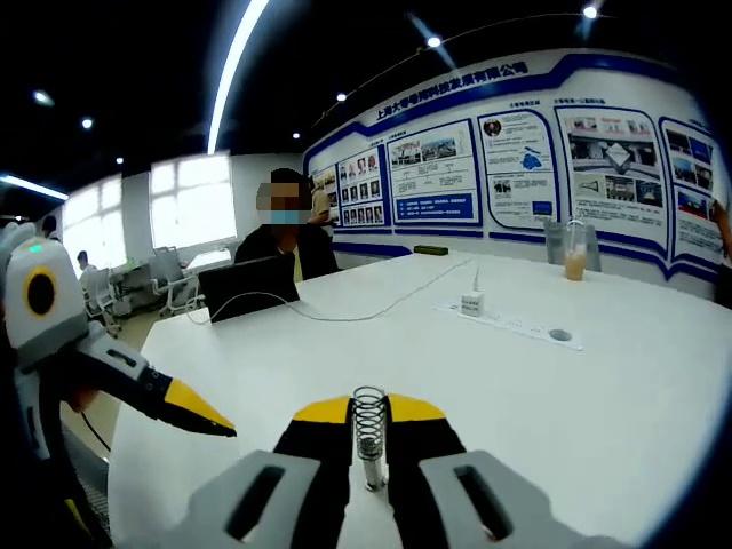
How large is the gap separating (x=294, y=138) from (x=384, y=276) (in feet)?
15.54

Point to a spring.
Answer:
(370, 422)

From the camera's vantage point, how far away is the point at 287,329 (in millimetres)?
415

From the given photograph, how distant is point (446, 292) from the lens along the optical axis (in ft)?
1.77

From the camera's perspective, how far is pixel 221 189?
358.7 cm

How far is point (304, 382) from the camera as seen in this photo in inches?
10.48

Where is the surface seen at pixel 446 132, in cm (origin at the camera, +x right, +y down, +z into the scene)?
(77.2, -152.6, 199.5)

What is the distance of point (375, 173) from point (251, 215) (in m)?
2.59

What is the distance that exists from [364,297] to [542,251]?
1851 mm

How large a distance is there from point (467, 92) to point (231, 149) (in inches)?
161.06

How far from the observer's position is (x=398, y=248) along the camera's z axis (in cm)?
300.4

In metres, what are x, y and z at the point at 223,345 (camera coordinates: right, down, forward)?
(-0.257, 0.111, 0.355)

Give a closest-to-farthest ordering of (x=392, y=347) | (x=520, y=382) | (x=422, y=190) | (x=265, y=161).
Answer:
(x=520, y=382), (x=392, y=347), (x=422, y=190), (x=265, y=161)

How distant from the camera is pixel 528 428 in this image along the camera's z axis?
15.4cm

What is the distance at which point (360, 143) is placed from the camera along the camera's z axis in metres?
2.99

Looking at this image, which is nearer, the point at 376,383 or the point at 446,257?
the point at 376,383

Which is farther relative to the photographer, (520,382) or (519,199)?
(519,199)

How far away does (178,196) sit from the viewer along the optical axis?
309.4 cm
